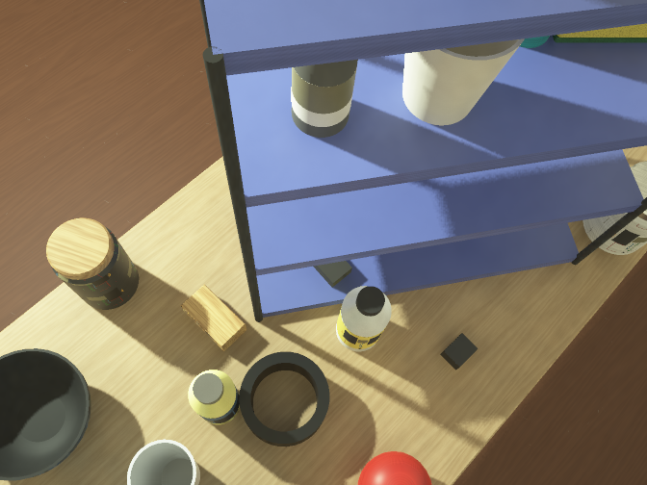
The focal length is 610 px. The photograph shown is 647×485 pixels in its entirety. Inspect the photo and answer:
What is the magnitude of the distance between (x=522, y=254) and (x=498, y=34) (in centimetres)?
51.3

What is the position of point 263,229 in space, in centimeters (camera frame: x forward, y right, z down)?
(62.0, -6.1, -1.3)

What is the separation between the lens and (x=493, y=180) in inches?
25.81

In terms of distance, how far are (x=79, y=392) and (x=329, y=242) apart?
34.6 centimetres

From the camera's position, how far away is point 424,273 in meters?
0.783

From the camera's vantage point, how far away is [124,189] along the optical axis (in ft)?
5.356

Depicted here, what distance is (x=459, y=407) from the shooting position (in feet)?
2.423

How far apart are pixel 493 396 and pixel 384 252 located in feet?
0.845

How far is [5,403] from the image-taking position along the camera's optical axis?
70.4 centimetres

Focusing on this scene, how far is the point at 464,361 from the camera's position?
0.740 metres

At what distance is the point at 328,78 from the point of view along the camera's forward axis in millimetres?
409

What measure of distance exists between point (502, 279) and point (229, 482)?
0.425 metres

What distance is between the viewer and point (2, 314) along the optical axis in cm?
149.0

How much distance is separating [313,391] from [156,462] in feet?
0.635

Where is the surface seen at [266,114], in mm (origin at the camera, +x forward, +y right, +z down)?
(483, -45, -102)

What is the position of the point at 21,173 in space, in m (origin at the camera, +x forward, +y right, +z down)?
(1.634, -0.802, -0.183)

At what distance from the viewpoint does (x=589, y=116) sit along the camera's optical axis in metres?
0.498
